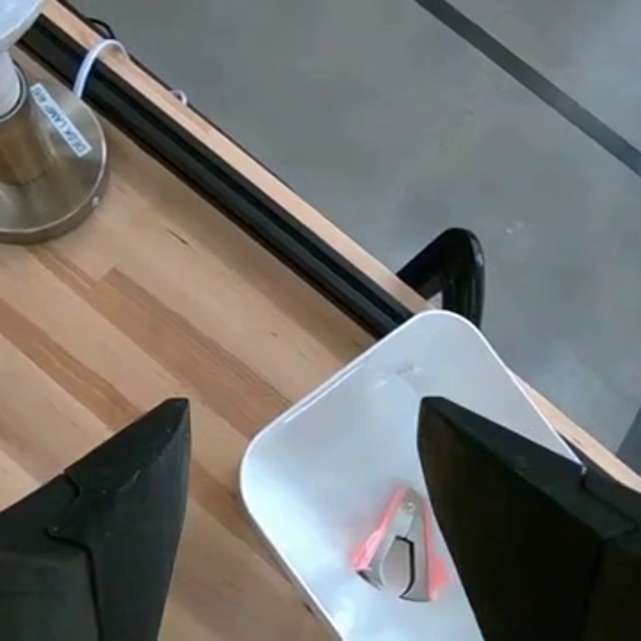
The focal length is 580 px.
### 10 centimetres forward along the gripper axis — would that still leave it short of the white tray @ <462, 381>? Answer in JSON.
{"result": true}

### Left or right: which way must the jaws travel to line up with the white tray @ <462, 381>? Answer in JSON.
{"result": "right"}

